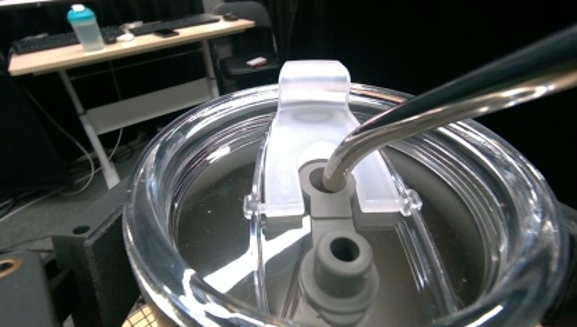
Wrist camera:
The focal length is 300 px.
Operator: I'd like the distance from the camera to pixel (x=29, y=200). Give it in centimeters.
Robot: That's 161.8 centimeters.
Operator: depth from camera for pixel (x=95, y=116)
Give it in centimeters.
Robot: 167.4 centimeters from the camera.
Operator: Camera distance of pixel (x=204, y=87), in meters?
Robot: Its depth is about 1.912 meters.
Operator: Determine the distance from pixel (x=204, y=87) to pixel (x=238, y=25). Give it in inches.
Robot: About 22.5 inches, straight-line.
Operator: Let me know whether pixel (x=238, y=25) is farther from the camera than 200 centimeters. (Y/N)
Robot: N
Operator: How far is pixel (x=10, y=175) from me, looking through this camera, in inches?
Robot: Approximately 57.8 inches.
